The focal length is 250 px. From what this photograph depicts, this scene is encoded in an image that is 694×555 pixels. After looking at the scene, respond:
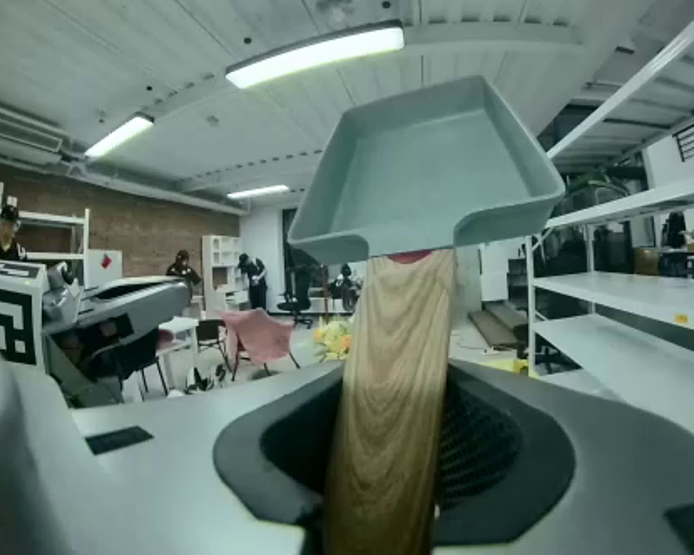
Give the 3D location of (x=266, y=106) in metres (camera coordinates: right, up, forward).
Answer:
(-0.894, 1.712, 2.255)

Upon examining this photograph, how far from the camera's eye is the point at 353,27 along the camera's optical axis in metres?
1.010

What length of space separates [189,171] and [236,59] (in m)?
3.036

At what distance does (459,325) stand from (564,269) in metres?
1.892

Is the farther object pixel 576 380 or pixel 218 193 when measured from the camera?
pixel 218 193

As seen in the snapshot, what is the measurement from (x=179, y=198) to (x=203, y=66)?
328.7 cm

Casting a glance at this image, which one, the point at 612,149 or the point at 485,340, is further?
the point at 485,340

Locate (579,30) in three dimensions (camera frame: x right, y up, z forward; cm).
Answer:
(159.3, 172.8, 80.1)

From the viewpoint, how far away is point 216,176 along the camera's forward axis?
414.6 cm

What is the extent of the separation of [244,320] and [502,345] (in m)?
2.897

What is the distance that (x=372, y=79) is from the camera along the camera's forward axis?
1.856 metres

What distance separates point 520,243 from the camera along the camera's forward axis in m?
4.036

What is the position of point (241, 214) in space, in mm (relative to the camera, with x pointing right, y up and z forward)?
(-2472, 1384, 5710)

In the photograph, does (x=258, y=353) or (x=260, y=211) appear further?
(x=260, y=211)

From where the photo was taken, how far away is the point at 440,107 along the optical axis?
0.604 ft

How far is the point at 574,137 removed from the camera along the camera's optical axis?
2.739 ft

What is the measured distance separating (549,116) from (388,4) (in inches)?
80.85

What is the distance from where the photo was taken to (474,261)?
4.317 m

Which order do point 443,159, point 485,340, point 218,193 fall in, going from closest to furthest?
point 443,159 → point 485,340 → point 218,193

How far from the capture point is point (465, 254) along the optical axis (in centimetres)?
435.8

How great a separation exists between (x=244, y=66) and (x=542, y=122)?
2.960 m

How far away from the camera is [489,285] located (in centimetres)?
423.4

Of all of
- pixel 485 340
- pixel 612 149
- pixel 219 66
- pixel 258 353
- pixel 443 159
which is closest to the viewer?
pixel 443 159
